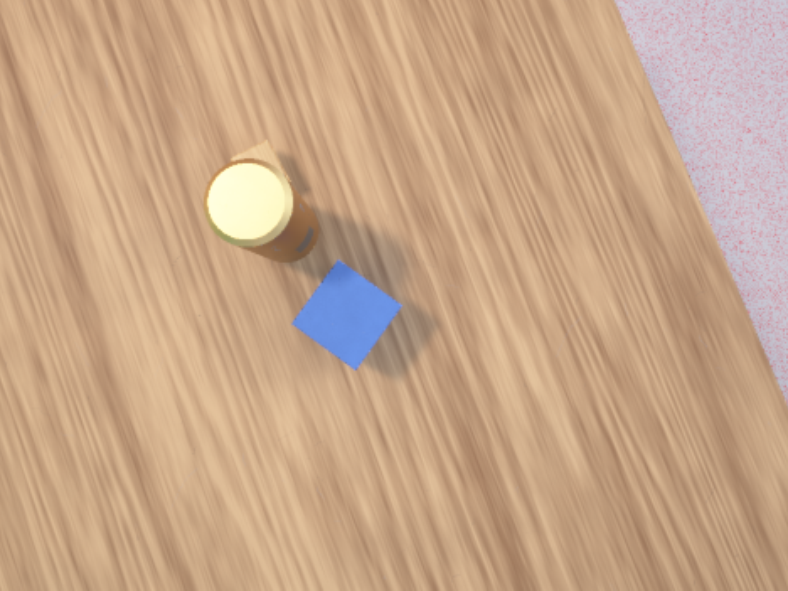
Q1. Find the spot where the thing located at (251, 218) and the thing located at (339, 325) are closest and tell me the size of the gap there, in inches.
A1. 1.1 in.

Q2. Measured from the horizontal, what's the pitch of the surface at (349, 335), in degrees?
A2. 0 degrees.

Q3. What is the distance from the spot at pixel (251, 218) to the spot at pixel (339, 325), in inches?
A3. 4.4 in.

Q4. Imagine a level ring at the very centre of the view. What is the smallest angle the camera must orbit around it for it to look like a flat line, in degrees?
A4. 89 degrees.

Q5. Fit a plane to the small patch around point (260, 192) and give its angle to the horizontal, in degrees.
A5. 0 degrees.

